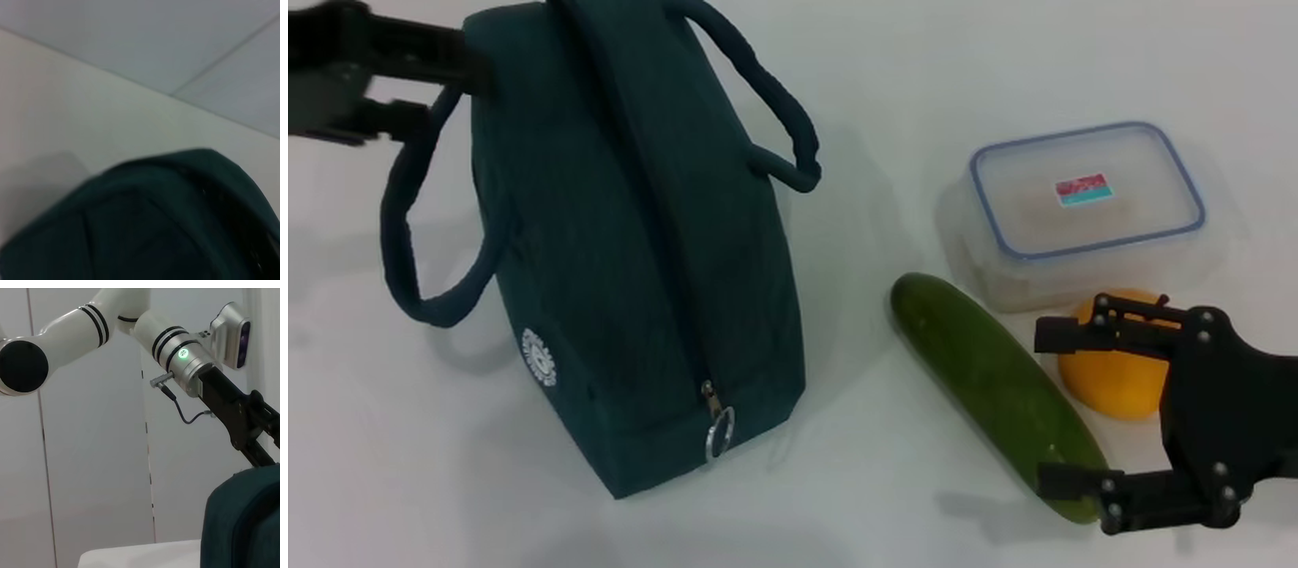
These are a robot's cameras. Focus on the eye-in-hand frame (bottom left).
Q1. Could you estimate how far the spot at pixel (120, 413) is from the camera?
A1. around 1.54 m

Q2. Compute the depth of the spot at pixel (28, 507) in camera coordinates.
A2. around 1.60 m

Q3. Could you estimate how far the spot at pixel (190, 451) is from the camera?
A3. around 1.51 m

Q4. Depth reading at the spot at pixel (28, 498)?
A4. around 1.59 m

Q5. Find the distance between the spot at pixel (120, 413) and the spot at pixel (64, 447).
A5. around 0.25 m

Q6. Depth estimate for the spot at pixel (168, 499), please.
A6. around 1.56 m

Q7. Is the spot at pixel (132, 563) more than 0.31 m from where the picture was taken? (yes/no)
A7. yes

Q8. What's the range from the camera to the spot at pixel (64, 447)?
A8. around 1.57 m

